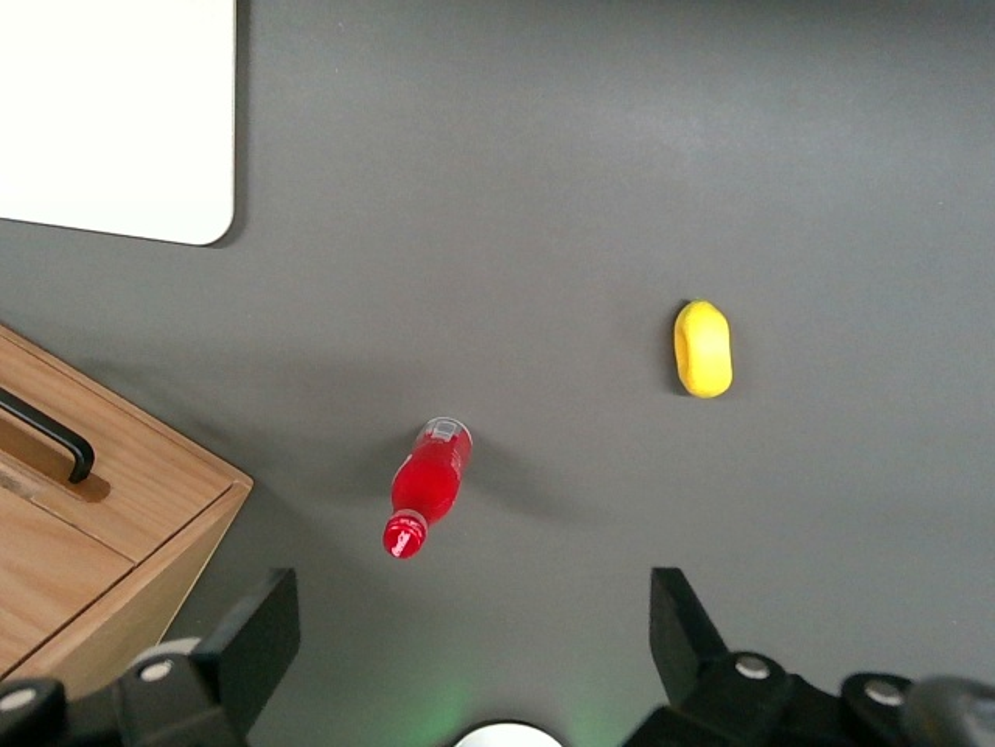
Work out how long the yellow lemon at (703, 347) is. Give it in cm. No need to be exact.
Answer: 8 centimeters
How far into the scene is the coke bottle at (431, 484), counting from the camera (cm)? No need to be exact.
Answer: 46 centimeters
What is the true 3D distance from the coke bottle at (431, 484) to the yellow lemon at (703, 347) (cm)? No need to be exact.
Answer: 25 centimeters
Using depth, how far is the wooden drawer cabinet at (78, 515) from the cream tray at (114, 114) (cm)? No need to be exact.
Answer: 34 centimeters
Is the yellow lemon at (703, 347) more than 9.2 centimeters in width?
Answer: Nope
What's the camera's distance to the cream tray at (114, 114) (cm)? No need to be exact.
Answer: 51 centimeters
